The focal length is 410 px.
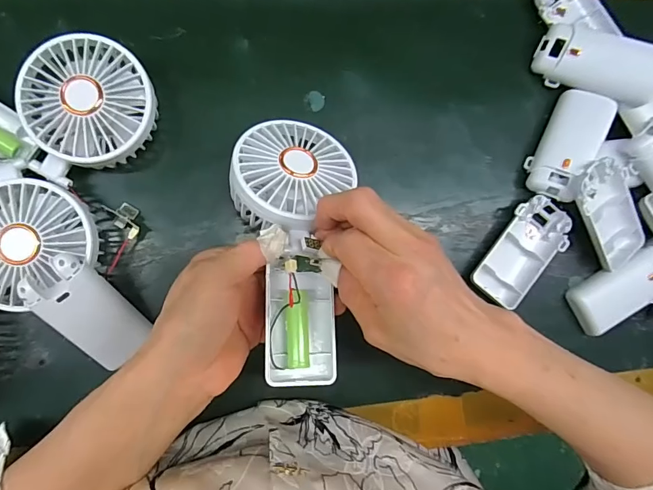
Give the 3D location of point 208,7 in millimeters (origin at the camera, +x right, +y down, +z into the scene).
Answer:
(-96, -191, 325)

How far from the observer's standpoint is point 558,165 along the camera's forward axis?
0.36 m

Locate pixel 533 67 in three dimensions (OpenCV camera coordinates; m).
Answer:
(0.181, -0.157, 0.378)

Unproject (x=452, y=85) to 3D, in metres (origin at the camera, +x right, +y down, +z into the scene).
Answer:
(0.106, -0.136, 0.360)

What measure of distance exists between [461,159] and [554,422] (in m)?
0.21

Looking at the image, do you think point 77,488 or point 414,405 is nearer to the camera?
point 77,488

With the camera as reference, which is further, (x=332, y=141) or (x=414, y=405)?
(x=414, y=405)

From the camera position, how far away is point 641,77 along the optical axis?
356 millimetres

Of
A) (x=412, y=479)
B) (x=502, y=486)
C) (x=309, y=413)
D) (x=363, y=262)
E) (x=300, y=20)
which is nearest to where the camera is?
(x=363, y=262)

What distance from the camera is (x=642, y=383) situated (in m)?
0.38

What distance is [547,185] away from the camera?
14.11 inches

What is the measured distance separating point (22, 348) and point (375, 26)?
1.246ft

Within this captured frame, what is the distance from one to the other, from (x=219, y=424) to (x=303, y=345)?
0.333ft

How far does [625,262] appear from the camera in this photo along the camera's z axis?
1.237 ft

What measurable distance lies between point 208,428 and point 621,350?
354 mm

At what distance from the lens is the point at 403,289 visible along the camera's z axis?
0.21m

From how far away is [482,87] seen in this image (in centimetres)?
36.5

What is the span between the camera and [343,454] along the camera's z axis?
0.881ft

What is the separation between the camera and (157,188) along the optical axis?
1.047 ft

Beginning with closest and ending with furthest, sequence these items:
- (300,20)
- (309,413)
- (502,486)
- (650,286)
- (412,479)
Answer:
(412,479) < (309,413) < (300,20) < (650,286) < (502,486)

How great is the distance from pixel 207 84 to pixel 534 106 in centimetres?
28.4

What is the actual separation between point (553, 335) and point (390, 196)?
190 mm

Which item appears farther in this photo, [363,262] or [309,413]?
[309,413]
